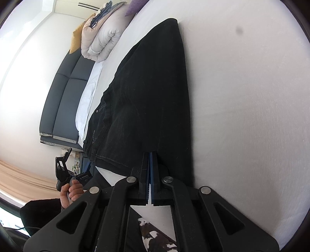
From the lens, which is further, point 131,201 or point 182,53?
point 182,53

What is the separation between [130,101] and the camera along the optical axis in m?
0.197

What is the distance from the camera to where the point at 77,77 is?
157.4 centimetres

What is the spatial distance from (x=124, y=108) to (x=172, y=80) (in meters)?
0.117

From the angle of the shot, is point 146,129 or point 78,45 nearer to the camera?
point 146,129

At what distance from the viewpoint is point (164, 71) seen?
142 millimetres

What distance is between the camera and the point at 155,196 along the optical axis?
7.4 cm

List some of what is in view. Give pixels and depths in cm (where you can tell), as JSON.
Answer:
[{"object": "dark headboard", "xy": [62, 109], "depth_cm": 148.0}, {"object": "bed", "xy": [242, 116]}, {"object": "jeans", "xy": [147, 93], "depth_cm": 16.1}]

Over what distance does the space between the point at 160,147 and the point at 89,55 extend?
1.649m

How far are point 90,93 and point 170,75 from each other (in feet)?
4.693

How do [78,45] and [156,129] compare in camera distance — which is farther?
[78,45]

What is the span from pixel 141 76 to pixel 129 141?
104mm

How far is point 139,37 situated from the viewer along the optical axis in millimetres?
351

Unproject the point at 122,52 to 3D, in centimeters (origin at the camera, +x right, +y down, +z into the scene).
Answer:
(-15.6, -38.4, 50.3)

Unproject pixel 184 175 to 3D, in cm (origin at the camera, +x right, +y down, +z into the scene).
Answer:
(3.0, 4.4, 10.7)

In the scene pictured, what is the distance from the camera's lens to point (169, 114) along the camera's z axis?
12.9 centimetres

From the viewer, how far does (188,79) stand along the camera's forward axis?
0.123 m

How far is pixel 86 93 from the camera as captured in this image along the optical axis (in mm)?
1318
